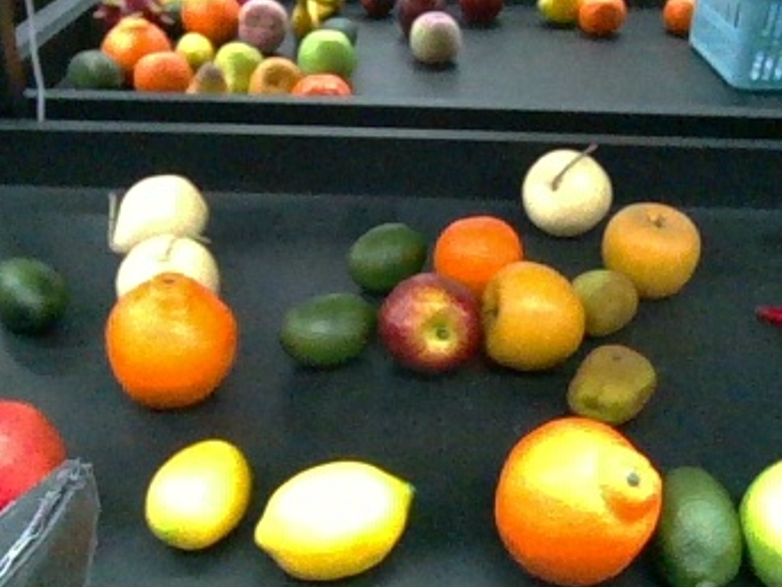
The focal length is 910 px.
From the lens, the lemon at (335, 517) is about 52.5 cm away.
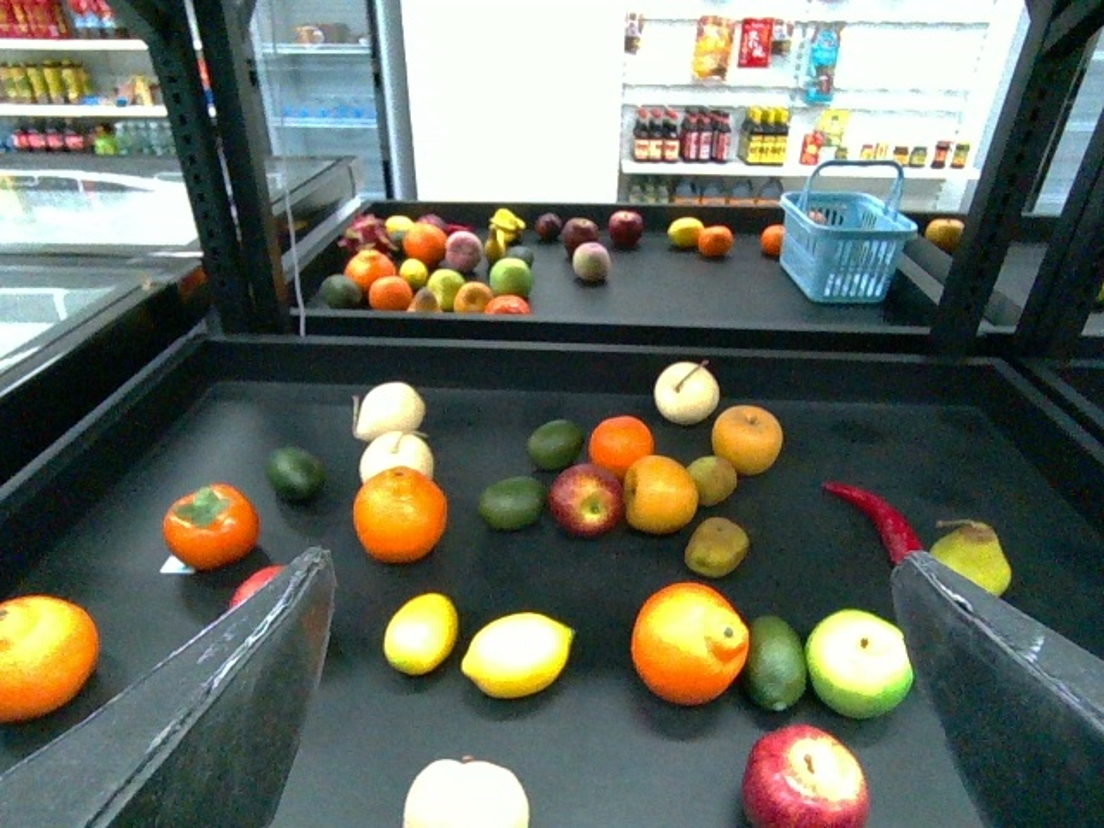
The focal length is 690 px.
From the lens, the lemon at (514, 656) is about 57.2 cm away.
